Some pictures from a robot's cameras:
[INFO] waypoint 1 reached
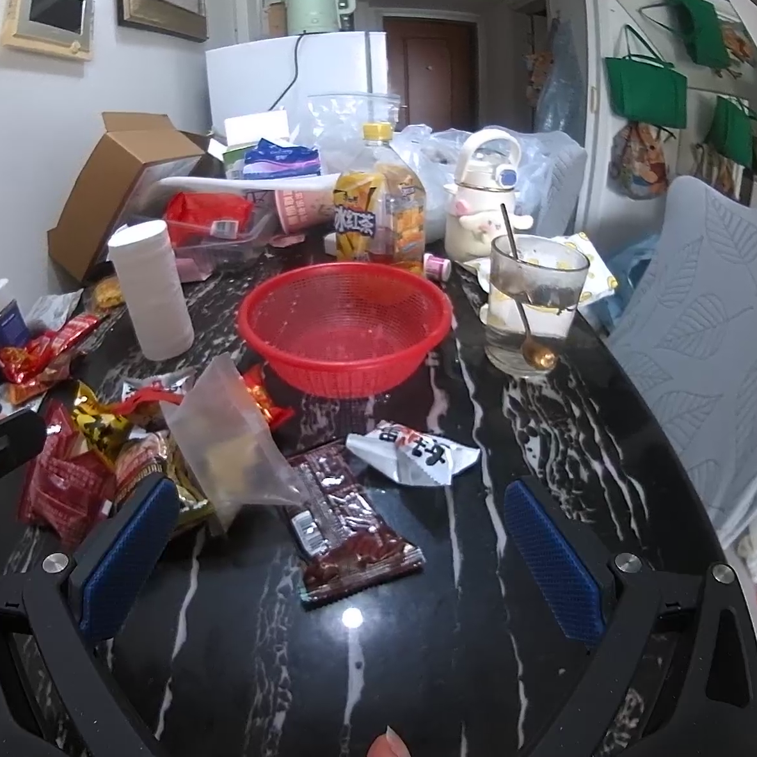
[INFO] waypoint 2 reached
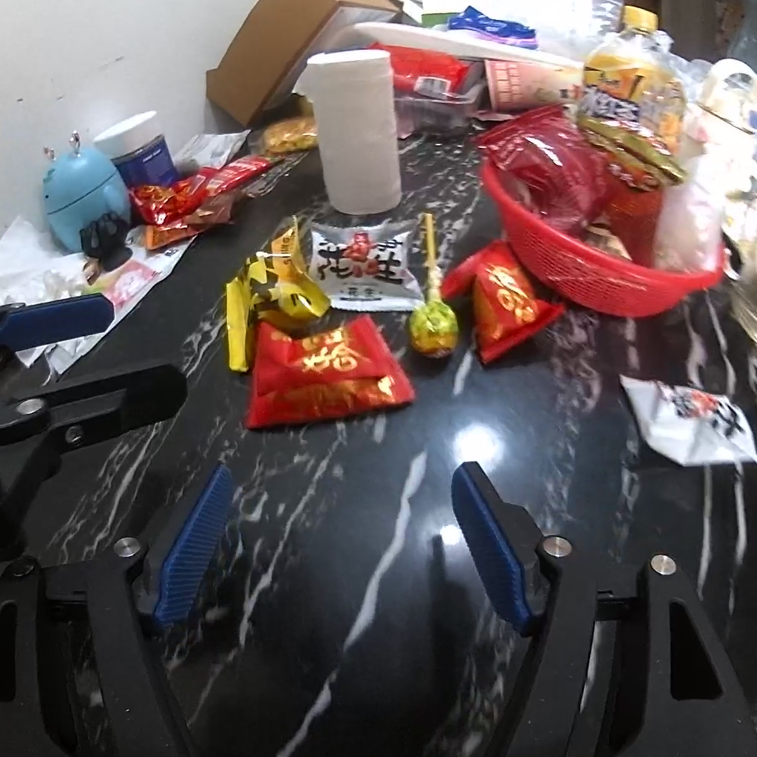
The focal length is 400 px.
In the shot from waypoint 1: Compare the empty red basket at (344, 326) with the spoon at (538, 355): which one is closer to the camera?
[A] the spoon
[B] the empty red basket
A
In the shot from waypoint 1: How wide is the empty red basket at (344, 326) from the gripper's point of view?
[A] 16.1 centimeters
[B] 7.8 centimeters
A
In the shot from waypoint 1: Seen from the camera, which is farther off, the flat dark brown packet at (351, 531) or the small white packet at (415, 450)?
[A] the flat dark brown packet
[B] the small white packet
B
